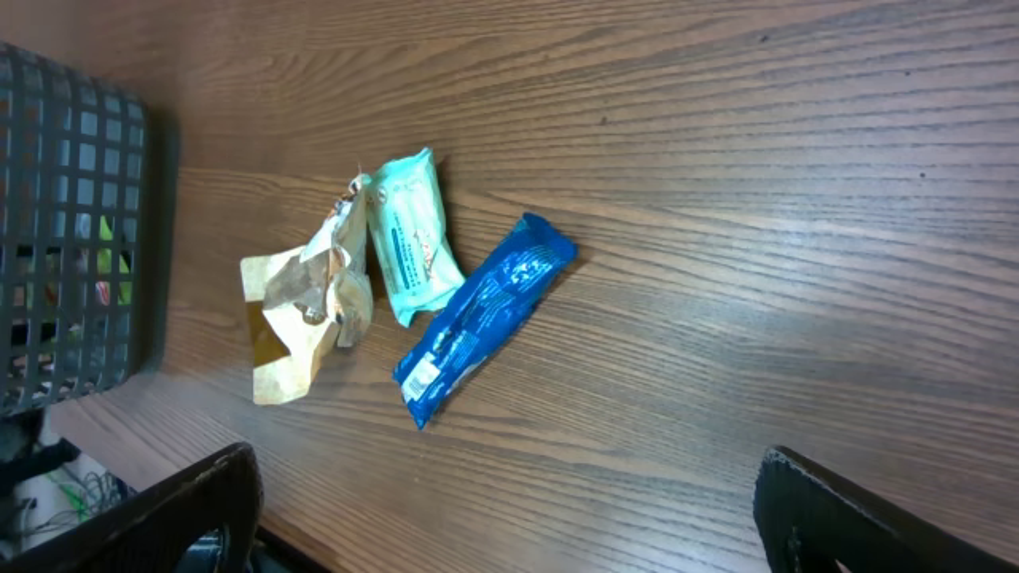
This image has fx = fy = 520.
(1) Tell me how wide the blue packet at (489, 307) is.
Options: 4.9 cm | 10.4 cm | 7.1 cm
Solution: 4.9 cm
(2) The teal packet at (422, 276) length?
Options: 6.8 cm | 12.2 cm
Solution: 12.2 cm
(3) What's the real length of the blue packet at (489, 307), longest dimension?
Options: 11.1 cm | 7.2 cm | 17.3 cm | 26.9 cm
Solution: 17.3 cm
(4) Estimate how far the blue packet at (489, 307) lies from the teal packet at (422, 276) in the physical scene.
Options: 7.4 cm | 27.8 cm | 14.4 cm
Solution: 7.4 cm
